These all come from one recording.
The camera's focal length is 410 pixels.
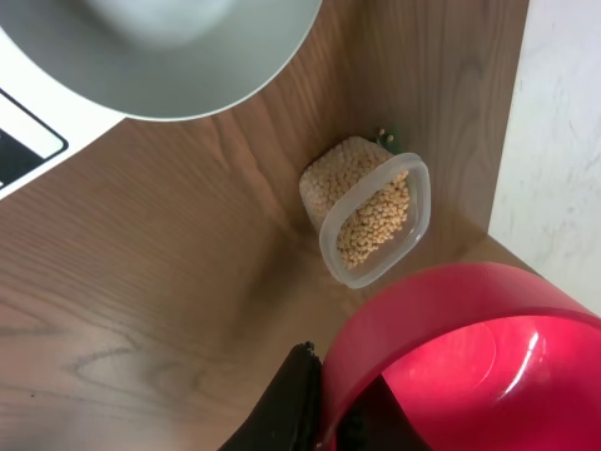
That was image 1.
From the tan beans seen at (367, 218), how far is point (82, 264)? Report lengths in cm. 24.4 cm.
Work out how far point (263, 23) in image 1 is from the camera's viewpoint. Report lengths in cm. 18.6 cm.
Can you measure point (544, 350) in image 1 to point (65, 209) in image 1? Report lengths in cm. 27.1 cm.
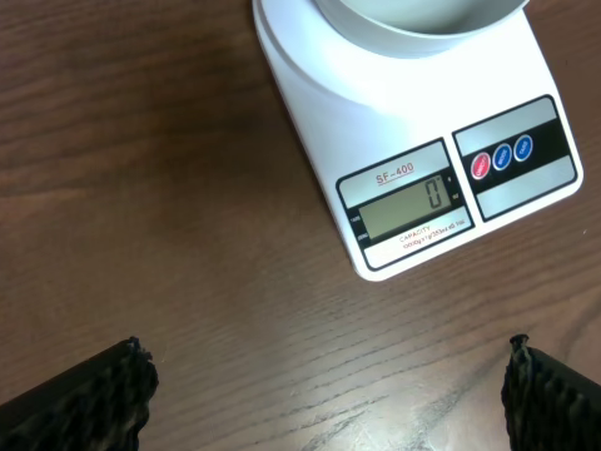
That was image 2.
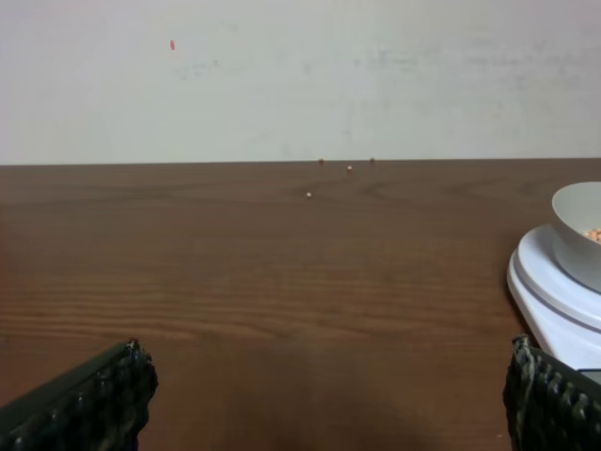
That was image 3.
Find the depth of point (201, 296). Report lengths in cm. 35.9 cm.
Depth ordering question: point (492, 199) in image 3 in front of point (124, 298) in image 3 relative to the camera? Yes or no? No.
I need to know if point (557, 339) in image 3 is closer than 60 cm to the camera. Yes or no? Yes.
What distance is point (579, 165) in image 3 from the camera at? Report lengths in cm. 55.6 cm.
